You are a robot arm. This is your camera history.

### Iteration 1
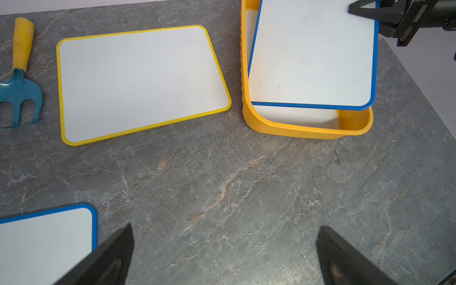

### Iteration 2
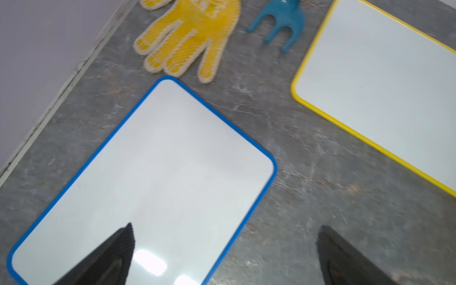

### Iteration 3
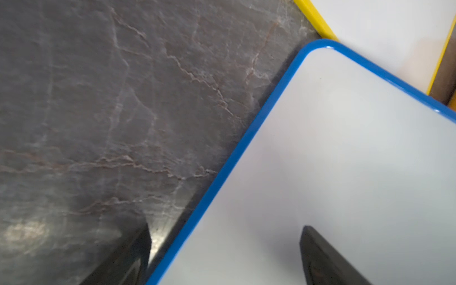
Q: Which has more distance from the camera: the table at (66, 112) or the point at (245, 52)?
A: I think the point at (245, 52).
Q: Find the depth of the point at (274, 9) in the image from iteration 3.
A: I'd say 11.1 cm.
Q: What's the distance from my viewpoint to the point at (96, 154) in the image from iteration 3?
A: About 8.1 cm from the camera.
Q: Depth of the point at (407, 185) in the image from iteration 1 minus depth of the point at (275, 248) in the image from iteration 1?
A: Roughly 9.4 cm farther from the camera.
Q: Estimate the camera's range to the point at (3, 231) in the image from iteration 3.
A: I'd estimate 7.1 cm.
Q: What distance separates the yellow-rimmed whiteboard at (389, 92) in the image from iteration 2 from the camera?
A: Its depth is about 30.0 cm.
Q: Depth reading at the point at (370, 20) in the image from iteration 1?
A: 30.4 cm, roughly.
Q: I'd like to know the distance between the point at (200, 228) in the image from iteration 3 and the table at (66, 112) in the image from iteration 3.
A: Approximately 8.7 cm.
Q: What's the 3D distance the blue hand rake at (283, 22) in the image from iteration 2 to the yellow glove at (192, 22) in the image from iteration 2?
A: About 14.4 cm, straight-line.
